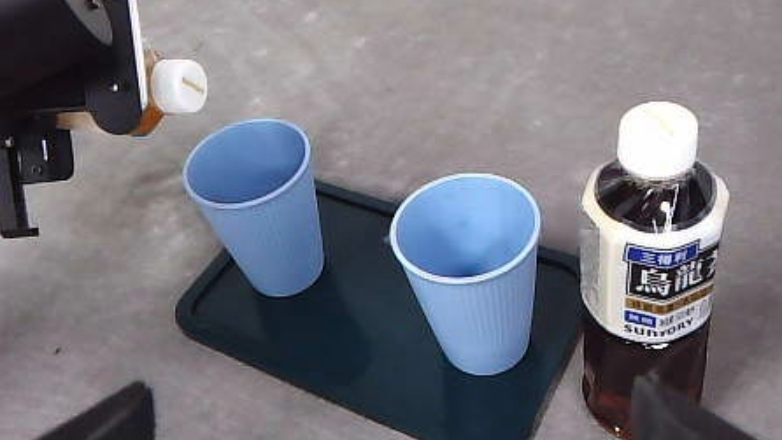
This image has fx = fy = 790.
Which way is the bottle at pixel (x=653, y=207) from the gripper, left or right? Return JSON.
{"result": "right"}
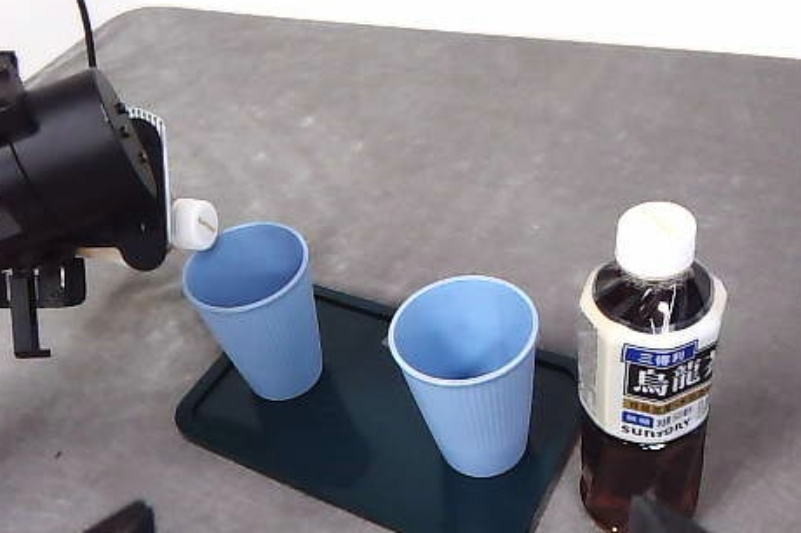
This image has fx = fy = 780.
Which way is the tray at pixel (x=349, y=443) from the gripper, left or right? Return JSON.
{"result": "left"}
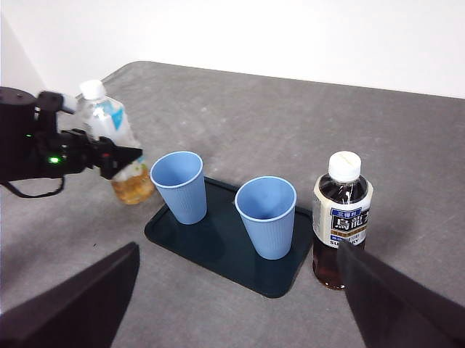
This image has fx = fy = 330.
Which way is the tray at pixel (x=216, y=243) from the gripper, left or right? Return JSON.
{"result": "left"}
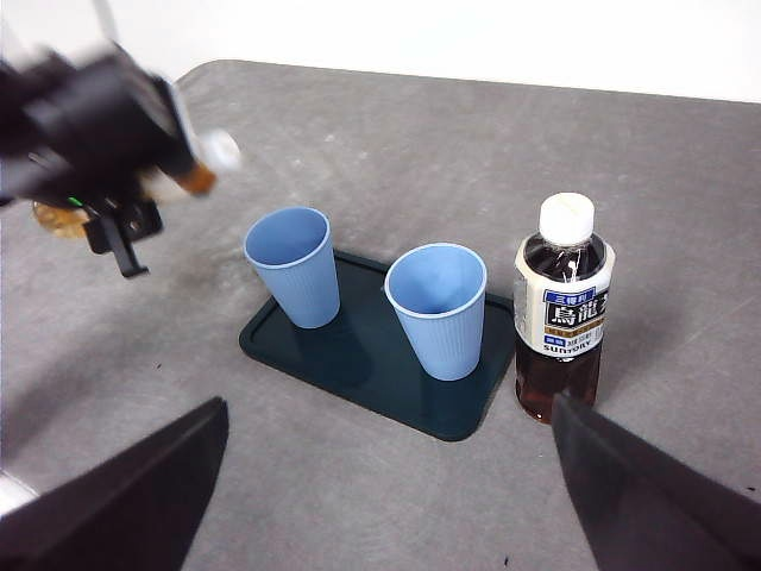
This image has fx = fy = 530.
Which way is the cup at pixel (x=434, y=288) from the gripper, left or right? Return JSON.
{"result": "right"}
